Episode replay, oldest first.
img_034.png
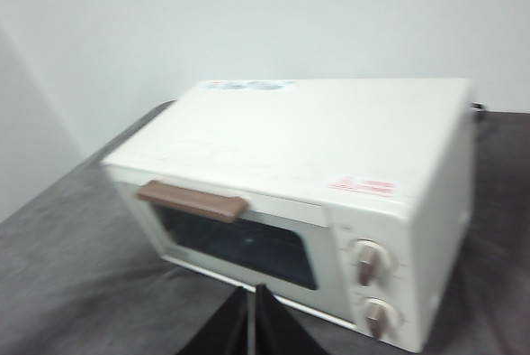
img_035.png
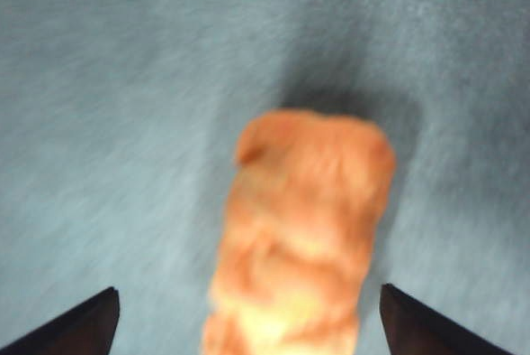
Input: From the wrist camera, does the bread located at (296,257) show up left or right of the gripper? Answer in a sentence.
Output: It's right for the bread located at (296,257).
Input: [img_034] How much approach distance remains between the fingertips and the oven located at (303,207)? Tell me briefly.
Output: 20.9 cm or so.
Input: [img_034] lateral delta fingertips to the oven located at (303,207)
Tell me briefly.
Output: For the oven located at (303,207): 4.5 cm right.
